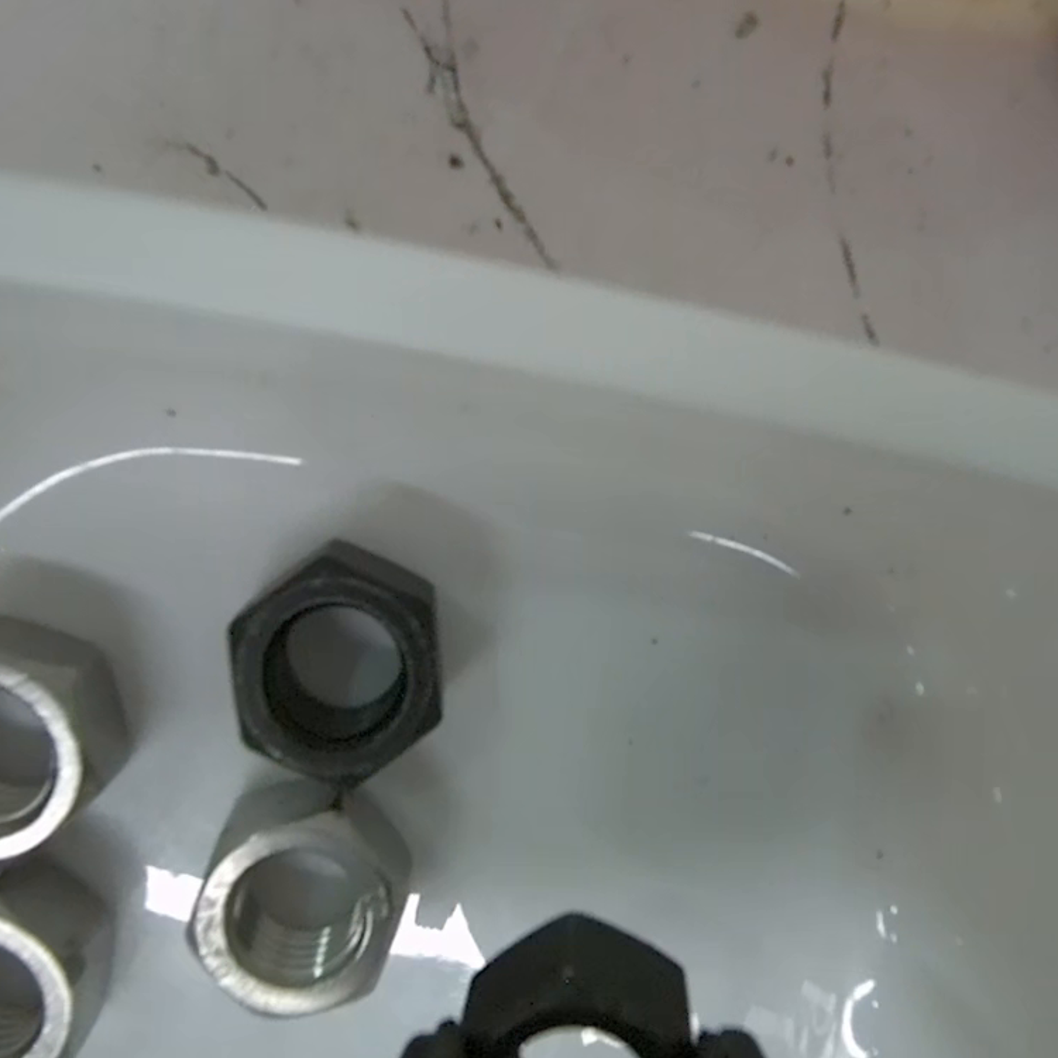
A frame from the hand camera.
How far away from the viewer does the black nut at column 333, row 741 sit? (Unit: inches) 4.4
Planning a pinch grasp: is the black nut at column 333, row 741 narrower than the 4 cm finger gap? Yes.
